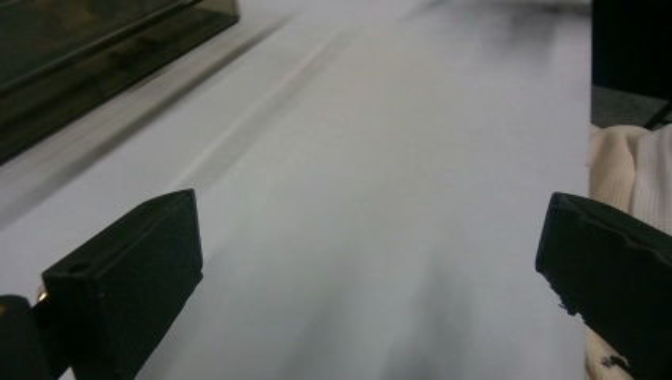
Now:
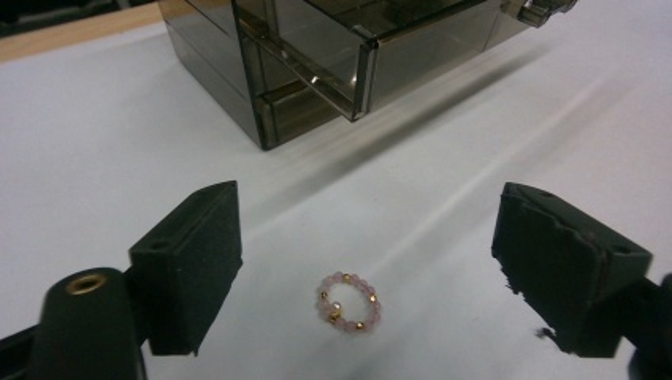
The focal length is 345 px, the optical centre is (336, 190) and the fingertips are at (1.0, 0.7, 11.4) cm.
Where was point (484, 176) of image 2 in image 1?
[224, 138]
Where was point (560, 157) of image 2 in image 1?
[296, 102]
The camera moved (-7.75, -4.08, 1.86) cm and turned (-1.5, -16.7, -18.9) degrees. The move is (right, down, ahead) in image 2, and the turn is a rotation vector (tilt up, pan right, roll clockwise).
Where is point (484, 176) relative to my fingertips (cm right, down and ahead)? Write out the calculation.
In image 1: (224, 138)
Lens distortion: small
Without the rotation = (224, 138) rotated by (1.5, 16.7, 18.9) degrees = (349, 115)
Parallax in x = 349 − 484 = -135 px
Pixels from centre = 349 − 336 = 13 px
Depth = (focal length × move right − pixels from centre × move ahead) ÷ parallax = (345 × (-7.75) − 13 × 1.86) ÷ (-135) = (-2673.75 − 24.18) ÷ (-135) = -2697.93 ÷ (-135) = 20.0 cm
Right of the camera = (x − centre x) × depth ÷ focal length = (484 − 336) × 20.0 ÷ 345 = 8.6 cm
Down from the camera = (y − centre y) × depth ÷ focal length = (176 − 190) × 20.0 ÷ 345 = -0.8 cm
Offset = (right, down, depth) − fingertips = (8.6, -0.8, 20.0) − (1.0, 0.7, 11.4) = (7.6, -1.5, 8.6) cm
Between the fingers? no
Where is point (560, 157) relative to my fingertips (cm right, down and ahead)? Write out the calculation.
In image 1: (296, 102)
Lens distortion: small
Without the rotation = (296, 102) rotated by (1.5, 16.7, 18.9) degrees = (429, 99)
Parallax in x = 429 − 560 = -131 px
Pixels from centre = 429 − 336 = 93 px
Depth = (focal length × move right − pixels from centre × move ahead) ÷ parallax = (345 × (-7.75) − 93 × 1.86) ÷ (-131) = (-2673.75 − 172.98) ÷ (-131) = -2846.73 ÷ (-131) = 21.7 cm
Right of the camera = (x − centre x) × depth ÷ focal length = (560 − 336) × 21.7 ÷ 345 = 14.1 cm
Down from the camera = (y − centre y) × depth ÷ focal length = (157 − 190) × 21.7 ÷ 345 = -2.1 cm
Offset = (right, down, depth) − fingertips = (14.1, -2.1, 21.7) − (1.0, 0.7, 11.4) = (13.1, -2.8, 10.3) cm
Between the fingers? no
